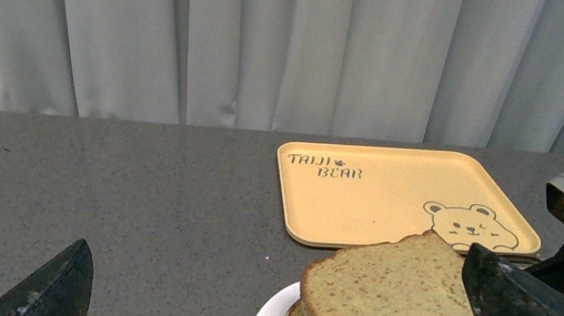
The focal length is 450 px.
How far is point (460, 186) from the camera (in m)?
0.640
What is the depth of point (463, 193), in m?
0.626
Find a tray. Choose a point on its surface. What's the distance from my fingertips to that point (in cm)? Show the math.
Where the fingertips would meet: at (278, 255), depth: about 10.2 cm
Tray: at (349, 195), depth: about 60.4 cm
Ahead = object depth - fingertip depth = 60.4 - 10.2 = 50.2 cm
Right of the fingertips: about 14.7 cm
Down from the fingertips: about 1.0 cm
Distance = sqrt(ahead^2 + right^2 + down^2) = sqrt(50.2^2 + 14.7^2 + 1.0^2) = 52.3 cm
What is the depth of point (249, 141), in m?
0.720
